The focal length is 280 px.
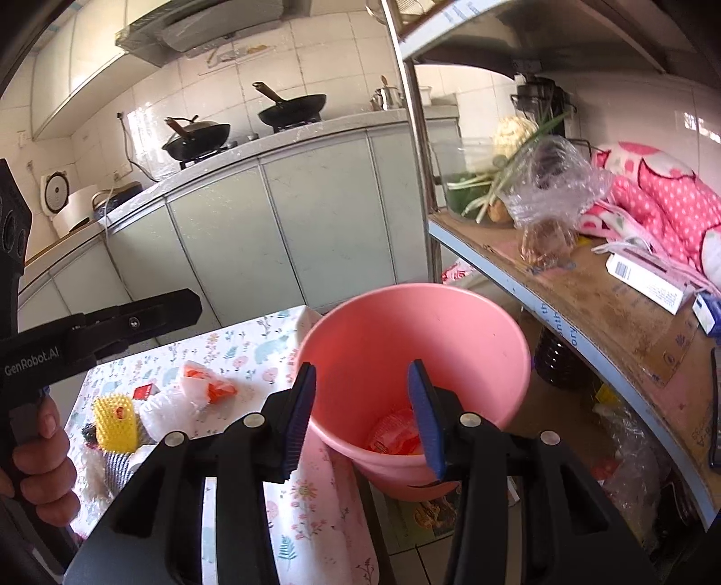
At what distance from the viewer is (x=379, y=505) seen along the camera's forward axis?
332 mm

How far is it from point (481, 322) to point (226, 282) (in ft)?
3.292

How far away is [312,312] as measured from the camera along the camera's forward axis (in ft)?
1.327

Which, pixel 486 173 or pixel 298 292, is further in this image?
pixel 298 292

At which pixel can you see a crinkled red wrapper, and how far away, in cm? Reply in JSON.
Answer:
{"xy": [394, 434], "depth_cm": 36.4}

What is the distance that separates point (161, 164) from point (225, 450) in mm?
1754

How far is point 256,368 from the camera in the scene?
32.7 cm

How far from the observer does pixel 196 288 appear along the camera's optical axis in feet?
3.298

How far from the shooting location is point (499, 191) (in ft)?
1.271

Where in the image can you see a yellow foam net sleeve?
(114,420)

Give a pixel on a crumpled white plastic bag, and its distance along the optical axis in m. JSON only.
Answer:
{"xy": [180, 400], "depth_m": 0.235}

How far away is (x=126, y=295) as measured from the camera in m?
0.896

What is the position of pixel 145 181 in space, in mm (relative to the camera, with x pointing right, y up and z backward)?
(-1261, 677, -1145)

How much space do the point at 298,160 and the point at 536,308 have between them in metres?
0.873

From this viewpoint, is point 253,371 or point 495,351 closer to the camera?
point 495,351

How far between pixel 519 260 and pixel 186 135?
1.176 meters

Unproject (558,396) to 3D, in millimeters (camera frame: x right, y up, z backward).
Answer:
(477, -240, -517)

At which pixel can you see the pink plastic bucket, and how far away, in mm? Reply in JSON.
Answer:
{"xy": [472, 342], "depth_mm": 317}

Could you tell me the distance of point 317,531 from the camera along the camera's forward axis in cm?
14.9

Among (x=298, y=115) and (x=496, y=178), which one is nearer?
(x=496, y=178)

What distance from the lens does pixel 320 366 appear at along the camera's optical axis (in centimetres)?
29.7
